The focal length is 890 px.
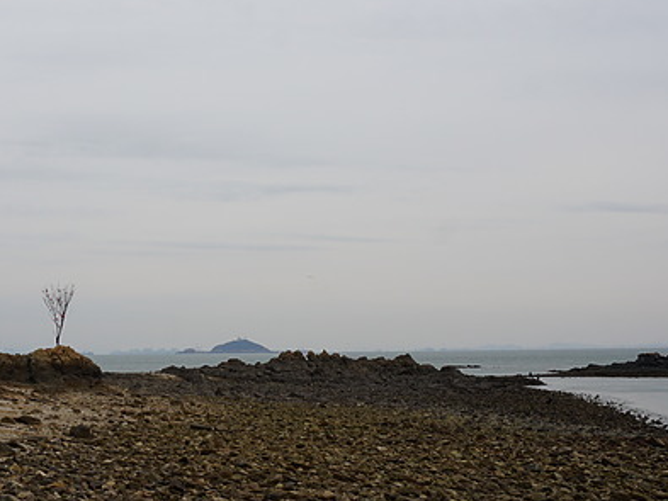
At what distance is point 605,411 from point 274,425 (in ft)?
69.9

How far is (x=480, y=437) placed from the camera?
84.2 ft

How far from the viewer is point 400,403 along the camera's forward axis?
141 feet

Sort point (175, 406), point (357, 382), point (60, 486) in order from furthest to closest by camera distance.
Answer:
point (357, 382) > point (175, 406) > point (60, 486)

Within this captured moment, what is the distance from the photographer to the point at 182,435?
21.1 metres

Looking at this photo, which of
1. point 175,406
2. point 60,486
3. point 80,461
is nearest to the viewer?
point 60,486

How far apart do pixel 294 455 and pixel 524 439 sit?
393 inches

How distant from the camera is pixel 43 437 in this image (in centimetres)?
1829

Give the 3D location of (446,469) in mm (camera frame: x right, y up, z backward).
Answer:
(2135, -4266, -17726)

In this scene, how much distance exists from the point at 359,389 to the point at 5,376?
78.9ft

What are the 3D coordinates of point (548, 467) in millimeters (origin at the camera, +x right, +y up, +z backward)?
(4309, -4442, -18853)

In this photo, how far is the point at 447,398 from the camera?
48.2m

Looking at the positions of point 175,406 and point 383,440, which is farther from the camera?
point 175,406

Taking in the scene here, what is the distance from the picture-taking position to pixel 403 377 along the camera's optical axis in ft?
214

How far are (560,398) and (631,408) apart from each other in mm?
4347

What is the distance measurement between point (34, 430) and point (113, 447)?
2914mm

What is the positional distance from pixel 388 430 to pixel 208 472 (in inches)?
476

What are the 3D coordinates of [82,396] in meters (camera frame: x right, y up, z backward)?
(-9.37, -5.46, -32.30)

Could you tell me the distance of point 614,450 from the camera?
2346 centimetres

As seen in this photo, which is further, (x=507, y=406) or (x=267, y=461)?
(x=507, y=406)

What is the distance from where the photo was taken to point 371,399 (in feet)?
147

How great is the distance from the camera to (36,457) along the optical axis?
49.5ft
